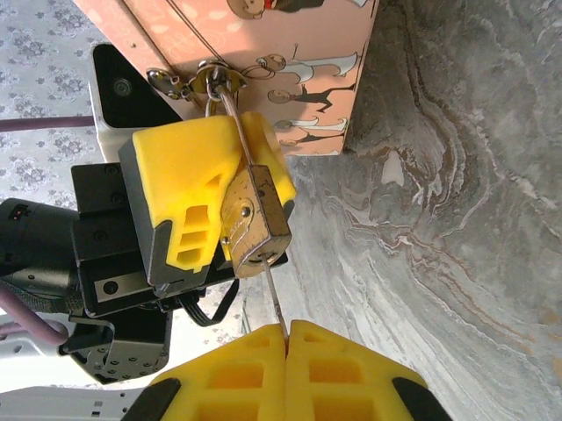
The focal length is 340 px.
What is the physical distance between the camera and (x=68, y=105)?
649 millimetres

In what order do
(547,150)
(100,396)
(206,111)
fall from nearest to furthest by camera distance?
(547,150)
(206,111)
(100,396)

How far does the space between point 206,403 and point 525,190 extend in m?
0.104

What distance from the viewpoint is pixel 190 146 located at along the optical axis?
109 mm

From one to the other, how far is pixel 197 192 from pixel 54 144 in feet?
2.268

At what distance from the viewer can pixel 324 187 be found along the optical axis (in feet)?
0.899

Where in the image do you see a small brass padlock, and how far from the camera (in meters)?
(255, 224), 0.100 meters

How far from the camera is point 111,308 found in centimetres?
15.1

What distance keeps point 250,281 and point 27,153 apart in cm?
48.9

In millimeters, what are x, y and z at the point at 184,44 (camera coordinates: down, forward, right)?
(-51, 104, -30)

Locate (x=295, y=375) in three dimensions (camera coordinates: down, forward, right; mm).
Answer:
(31, 64, 3)

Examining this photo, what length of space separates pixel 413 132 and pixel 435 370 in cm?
10.4

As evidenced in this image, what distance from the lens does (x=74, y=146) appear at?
65.8 centimetres

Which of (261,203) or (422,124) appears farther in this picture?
(422,124)

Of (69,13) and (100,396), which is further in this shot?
(69,13)

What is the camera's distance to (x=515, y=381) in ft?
0.335

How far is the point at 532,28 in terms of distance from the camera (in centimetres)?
10.1

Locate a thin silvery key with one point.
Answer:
(272,293)

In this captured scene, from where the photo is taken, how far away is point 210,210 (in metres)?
0.117
